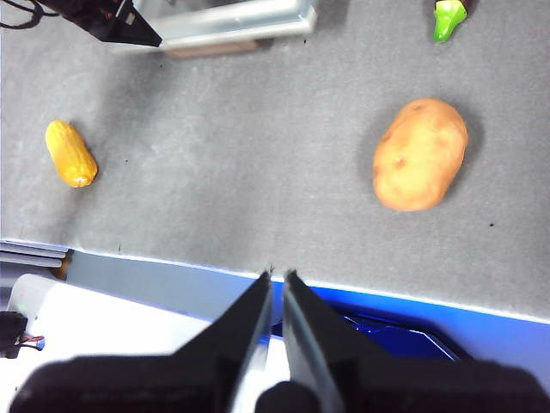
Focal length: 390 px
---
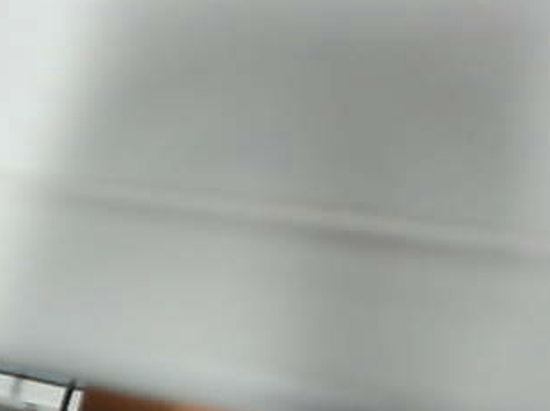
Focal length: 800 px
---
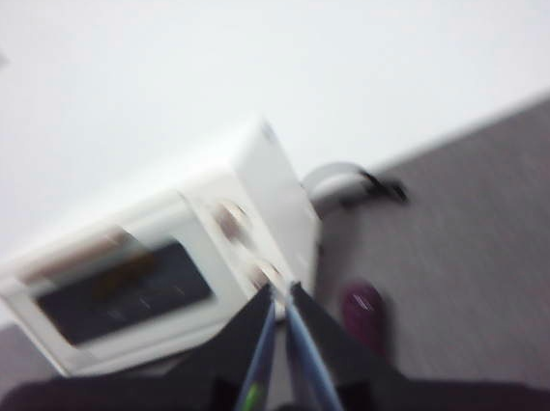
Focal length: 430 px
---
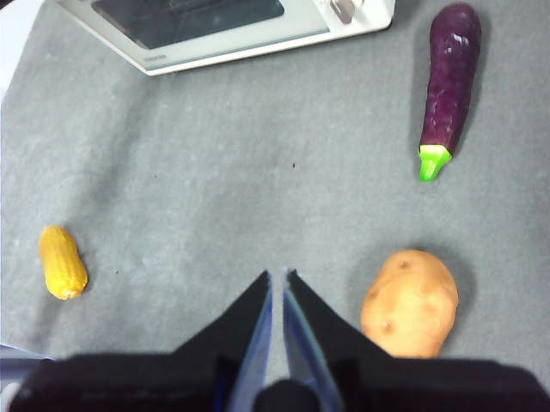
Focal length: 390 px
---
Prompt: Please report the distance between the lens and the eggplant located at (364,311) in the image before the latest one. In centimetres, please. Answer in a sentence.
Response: It's 41.2 centimetres away.

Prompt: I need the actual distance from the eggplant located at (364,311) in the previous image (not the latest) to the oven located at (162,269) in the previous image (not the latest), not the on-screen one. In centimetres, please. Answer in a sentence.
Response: It's about 22.5 centimetres.

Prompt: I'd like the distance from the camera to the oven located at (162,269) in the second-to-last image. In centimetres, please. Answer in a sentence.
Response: It's 48.9 centimetres away.

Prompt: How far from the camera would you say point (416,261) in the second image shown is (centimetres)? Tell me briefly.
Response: 4.4 centimetres from the camera.

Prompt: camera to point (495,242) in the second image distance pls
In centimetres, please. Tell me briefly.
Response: 4.3 centimetres from the camera.

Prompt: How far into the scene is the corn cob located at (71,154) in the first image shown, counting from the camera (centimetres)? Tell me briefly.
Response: 52.2 centimetres.

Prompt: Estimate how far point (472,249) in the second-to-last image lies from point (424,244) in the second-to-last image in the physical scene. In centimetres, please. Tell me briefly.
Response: Approximately 6.3 centimetres.

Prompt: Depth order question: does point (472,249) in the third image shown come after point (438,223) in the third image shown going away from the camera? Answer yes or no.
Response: no

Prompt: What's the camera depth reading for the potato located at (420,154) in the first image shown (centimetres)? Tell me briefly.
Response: Approximately 28.4 centimetres.

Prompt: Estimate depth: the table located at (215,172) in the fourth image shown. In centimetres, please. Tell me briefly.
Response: 48.4 centimetres or so.

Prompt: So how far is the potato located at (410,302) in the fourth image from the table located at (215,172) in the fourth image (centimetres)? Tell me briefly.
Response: Estimated: 29.4 centimetres.

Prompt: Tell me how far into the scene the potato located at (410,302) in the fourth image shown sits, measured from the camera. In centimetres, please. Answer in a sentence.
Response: It's roughly 27.3 centimetres from the lens.

